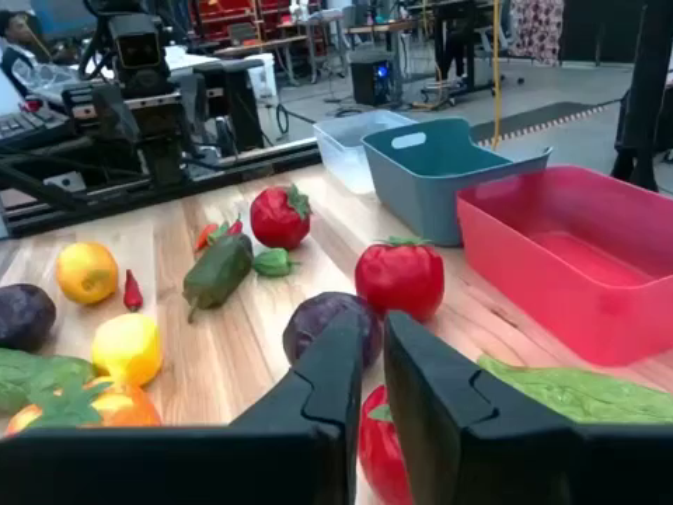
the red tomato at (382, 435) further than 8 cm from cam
yes
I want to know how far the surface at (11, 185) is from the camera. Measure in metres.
0.615 m
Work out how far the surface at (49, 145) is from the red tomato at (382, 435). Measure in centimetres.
98.1 cm
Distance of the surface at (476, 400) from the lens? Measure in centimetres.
6.5 cm
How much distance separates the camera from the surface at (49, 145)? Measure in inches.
36.0 in
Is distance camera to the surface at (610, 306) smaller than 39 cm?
yes
